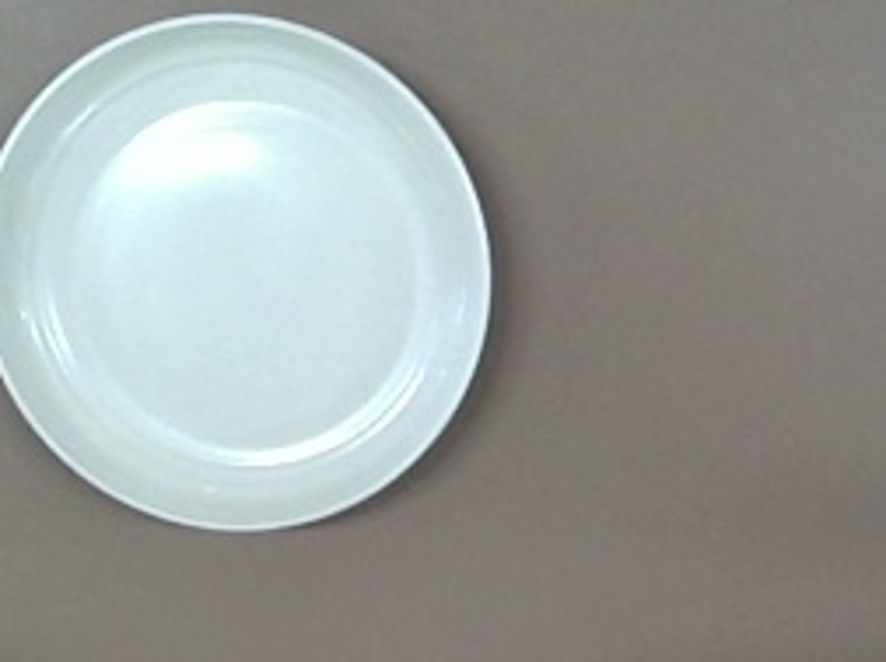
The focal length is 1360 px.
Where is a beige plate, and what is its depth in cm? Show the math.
Pixel: (236, 267)
Edge pixels: (234, 15), (234, 530)
Size in pixels = 530 - 15 = 515 px
True size ~ 20.0 cm
Distance from the camera = focal length * true size / size in pixels = 1360 * 20.0 / 515 = 52.8 cm
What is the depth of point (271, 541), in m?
0.569
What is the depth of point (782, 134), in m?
0.534
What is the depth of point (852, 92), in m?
0.530
